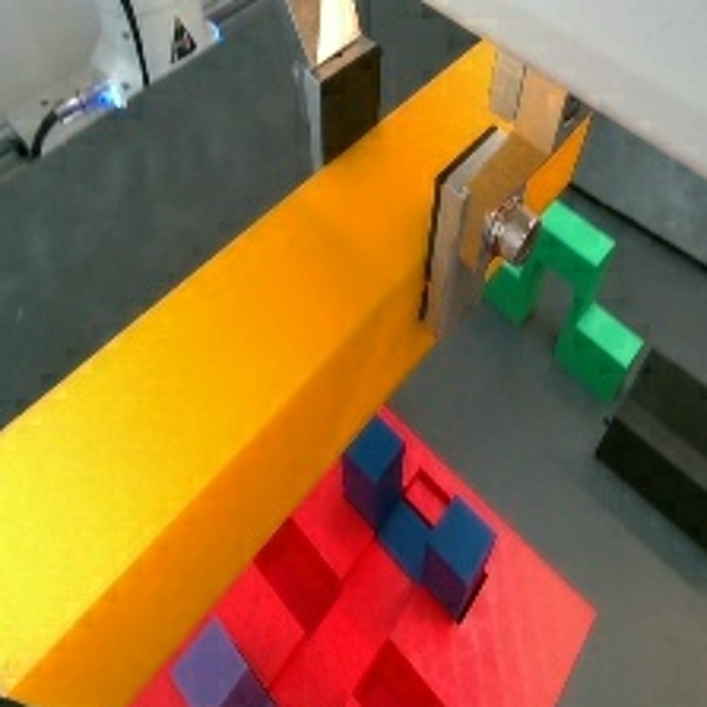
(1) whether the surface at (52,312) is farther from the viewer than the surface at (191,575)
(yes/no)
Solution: yes
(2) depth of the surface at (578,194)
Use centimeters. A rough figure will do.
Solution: 58 centimetres
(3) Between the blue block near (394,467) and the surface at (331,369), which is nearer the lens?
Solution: the surface at (331,369)
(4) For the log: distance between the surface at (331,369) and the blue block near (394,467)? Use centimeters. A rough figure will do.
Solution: 21 centimetres
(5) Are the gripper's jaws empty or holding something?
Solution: They are holding a long yellow-orange block.
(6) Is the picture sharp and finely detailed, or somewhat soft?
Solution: The picture is somewhat soft and low in detail.
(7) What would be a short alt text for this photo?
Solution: Gripper holding a yellow bar above a red board
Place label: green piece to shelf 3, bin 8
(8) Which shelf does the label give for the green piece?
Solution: Shelf 3
